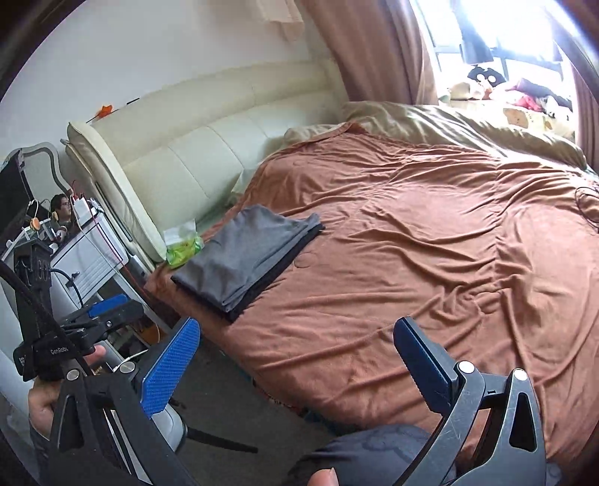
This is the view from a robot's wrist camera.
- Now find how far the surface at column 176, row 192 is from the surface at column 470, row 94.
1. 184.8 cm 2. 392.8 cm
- 1
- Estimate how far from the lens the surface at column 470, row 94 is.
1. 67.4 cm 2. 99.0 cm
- 2
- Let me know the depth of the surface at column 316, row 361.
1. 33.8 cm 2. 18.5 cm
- 1
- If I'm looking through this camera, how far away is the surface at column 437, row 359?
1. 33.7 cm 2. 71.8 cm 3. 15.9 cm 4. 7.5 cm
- 4
